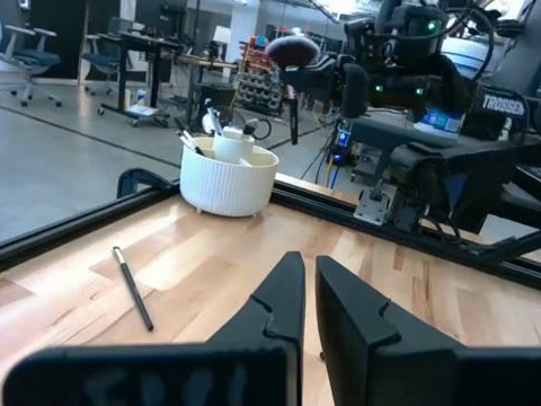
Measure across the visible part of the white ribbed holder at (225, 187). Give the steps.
Actual size ≈ 14.2 cm
Edge pixels: (180, 169), (272, 187)
Apparent size = √((272 - 180)² + (187 - 169)²) = 94 px
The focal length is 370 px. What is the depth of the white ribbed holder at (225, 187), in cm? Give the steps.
Depth = focal length × actual size / apparent size = 370 × 14.2 / 94 = 55.9 cm
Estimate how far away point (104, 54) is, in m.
4.606
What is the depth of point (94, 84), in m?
5.213
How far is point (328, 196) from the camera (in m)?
0.692
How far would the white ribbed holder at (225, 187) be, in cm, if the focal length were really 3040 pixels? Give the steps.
Depth = focal length × actual size / apparent size = 3040 × 14.2 / 94 = 459.2 cm
